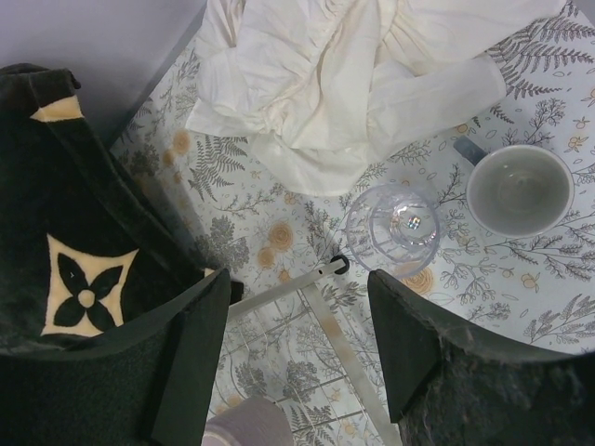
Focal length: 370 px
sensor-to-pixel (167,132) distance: 596 millimeters
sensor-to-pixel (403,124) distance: 337 millimeters
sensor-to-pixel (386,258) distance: 410 millimeters
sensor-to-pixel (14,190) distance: 431 millimeters
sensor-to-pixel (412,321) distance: 91 millimeters
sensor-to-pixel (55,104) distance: 453 millimeters
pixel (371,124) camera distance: 351 millimeters
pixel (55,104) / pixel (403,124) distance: 425 millimeters
